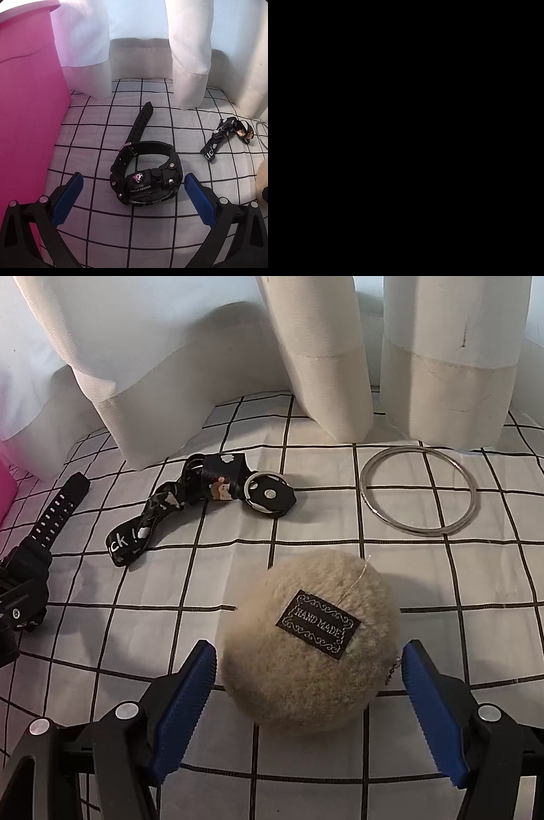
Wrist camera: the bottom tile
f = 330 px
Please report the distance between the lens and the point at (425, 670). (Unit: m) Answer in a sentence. The range from the camera to the point at (425, 670) is 0.087 m.
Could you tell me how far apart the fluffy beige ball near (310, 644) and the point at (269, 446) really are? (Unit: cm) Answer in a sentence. The direct distance between the fluffy beige ball near (310, 644) and the point at (269, 446) works out to 15.7 cm.
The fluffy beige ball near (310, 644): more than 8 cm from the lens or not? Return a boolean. True
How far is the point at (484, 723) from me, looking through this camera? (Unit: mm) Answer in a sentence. From the viewpoint of this photo, the point at (484, 723) is 59 mm away.
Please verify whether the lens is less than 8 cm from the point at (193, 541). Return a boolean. False
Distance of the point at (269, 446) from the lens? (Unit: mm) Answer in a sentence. The camera is separated from the point at (269, 446) by 219 mm.
